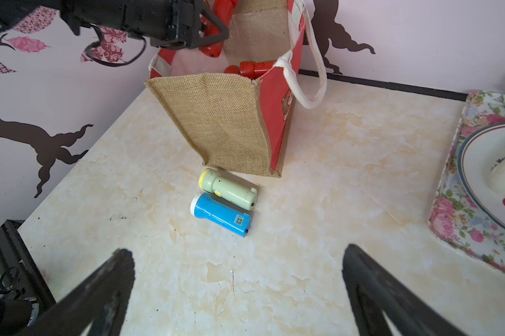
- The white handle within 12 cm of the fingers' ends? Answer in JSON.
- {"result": false}
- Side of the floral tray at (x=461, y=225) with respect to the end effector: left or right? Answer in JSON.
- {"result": "right"}
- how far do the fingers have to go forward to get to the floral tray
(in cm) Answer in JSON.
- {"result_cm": 17.1}
